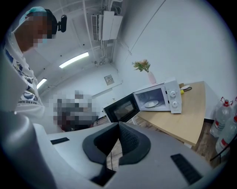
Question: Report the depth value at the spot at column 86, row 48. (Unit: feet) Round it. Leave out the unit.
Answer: 5

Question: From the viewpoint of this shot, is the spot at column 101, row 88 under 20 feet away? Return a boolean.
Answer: True

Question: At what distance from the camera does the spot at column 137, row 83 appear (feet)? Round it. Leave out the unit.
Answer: 7

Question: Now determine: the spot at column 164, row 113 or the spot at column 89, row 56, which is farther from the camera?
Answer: spot at column 89, row 56

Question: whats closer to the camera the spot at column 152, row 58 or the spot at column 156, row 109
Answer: spot at column 156, row 109

